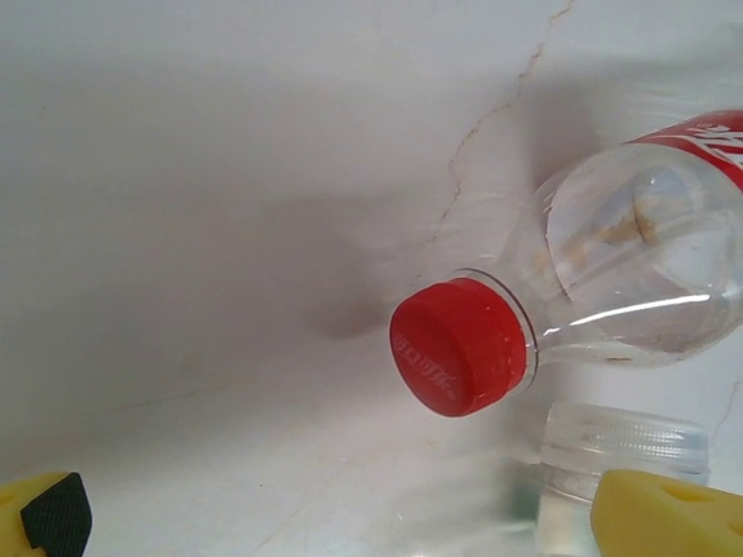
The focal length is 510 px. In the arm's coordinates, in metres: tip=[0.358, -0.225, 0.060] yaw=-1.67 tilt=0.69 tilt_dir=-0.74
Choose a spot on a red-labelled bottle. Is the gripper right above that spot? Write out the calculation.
Red-labelled bottle: at (620, 266)
Spot straight below the gripper: (268, 456)
Offset right in the picture ≈ 0.075 m
Offset up in the picture ≈ 0.047 m
Picture right, in the arm's axes = (cos(yaw), sin(yaw)) = (cos(-1.67), sin(-1.67)) = (-0.099, -0.995)
Picture up, in the arm's axes = (-sin(yaw), cos(yaw)) = (0.995, -0.099)
Move = offset right × picture right + offset up × picture up = 0.075 × (-0.099, -0.995) + 0.047 × (0.995, -0.099) = (0.039, -0.079) m
Target = tip + move = (0.358, -0.225) + (0.039, -0.079) = (0.397, -0.304) m
Length of the move = √(0.039² + (-0.079)²) = 0.088 m
Lined up (within 0.02 m)? 0.088 ≥ 0.02, so no
